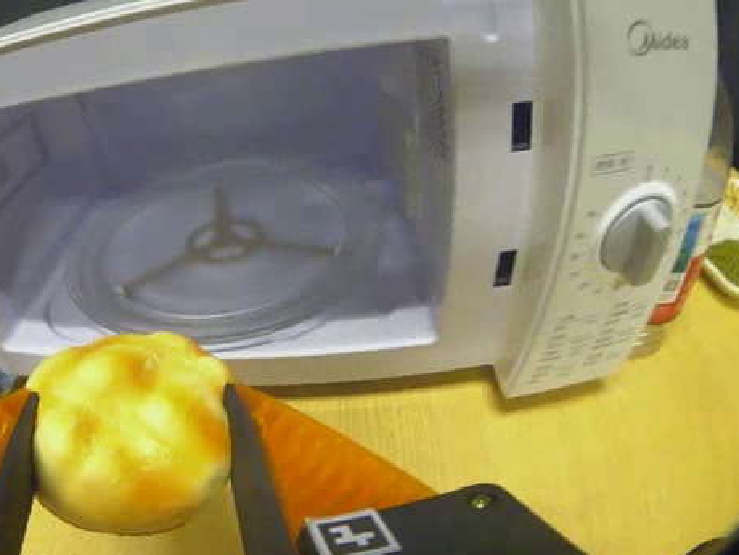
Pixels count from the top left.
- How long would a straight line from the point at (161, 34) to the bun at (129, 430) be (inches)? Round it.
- Roughly 6 in
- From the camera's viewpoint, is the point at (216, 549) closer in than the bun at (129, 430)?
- No
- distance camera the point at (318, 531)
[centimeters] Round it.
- Roughly 8 cm
